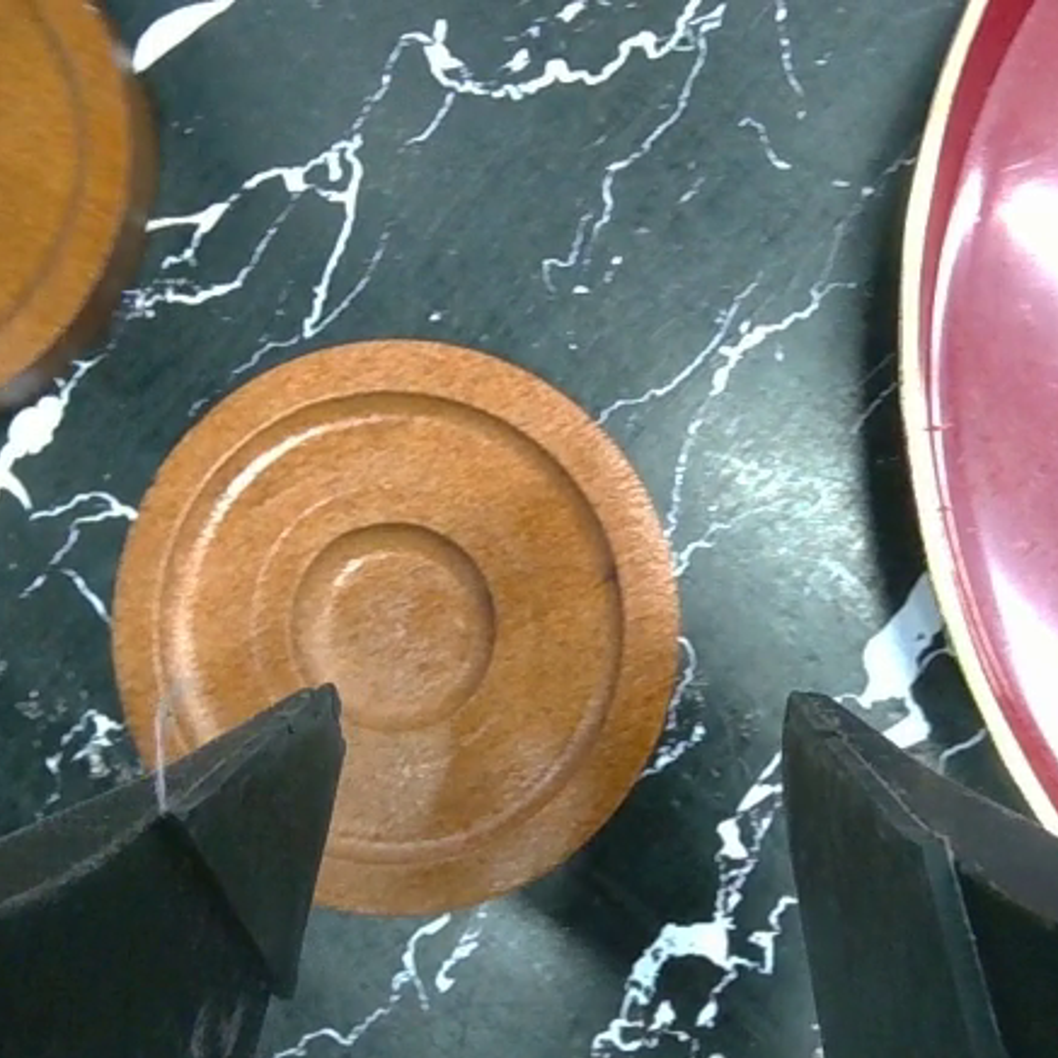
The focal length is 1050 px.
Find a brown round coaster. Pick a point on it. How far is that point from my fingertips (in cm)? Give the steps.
Where the fingertips would meet: at (551, 716), depth ~ 14.9 cm
Brown round coaster: at (395, 543), depth ~ 20.5 cm
Ahead = object depth - fingertip depth = 20.5 - 14.9 = 5.6 cm
Right of the fingertips ~ -3.3 cm
Down from the fingertips ~ -2.7 cm
Straight-line distance = sqrt(ahead**2 + right**2 + down**2) = sqrt(5.6**2 + (-3.3)**2 + (-2.7)**2) = 7.0 cm
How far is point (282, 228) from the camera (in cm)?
21.4
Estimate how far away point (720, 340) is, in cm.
20.7
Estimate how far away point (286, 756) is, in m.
0.127
